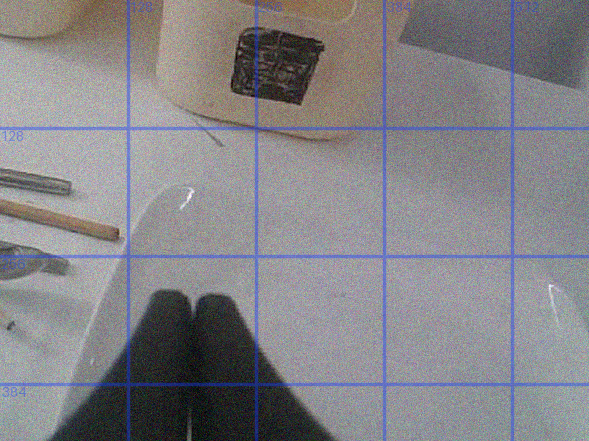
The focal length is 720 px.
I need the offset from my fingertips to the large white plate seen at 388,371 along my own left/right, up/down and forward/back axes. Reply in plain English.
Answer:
The fingertips need to go 0.096 metres right, 0.152 metres down and 0.190 metres forward.
